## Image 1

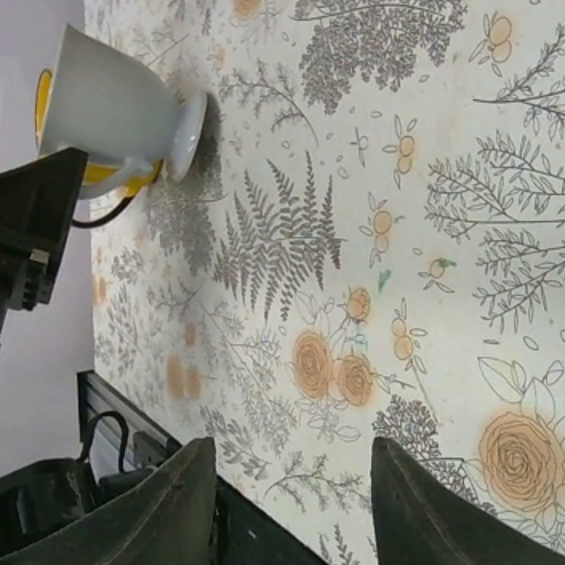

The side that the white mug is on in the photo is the left.
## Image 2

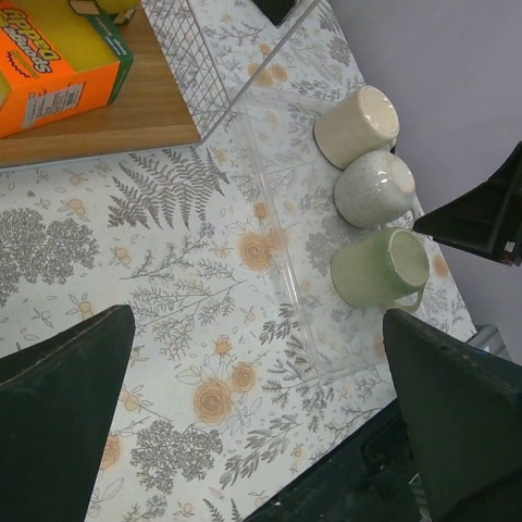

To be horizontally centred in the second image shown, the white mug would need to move left.
